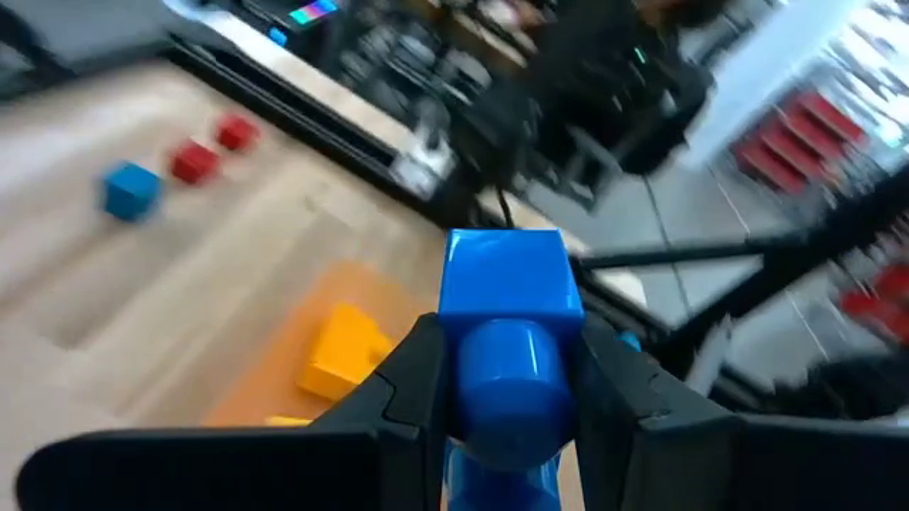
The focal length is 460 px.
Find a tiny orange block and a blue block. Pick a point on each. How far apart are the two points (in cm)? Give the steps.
Tiny orange block: pixel (351, 347), depth: about 35.0 cm
Blue block: pixel (131, 183), depth: about 34.6 cm
Gap across the image: about 20.8 cm
Depth gap = 35.0 - 34.6 = 0.4 cm
Total distance = sqrt(gap across the image^2 + depth gap^2) = sqrt(20.8^2 + 0.4^2) = 20.8 cm
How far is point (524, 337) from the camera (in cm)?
9.3
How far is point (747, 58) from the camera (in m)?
4.212
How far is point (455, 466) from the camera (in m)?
0.100
